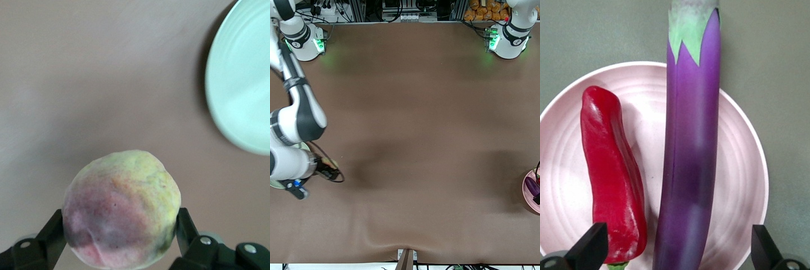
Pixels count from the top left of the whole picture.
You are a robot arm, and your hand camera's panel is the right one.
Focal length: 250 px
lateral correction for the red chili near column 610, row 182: left
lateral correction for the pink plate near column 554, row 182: left
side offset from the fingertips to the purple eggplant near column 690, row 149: 0.3 inches right
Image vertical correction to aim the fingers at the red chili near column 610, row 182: up
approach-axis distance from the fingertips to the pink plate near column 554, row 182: 1.9 inches
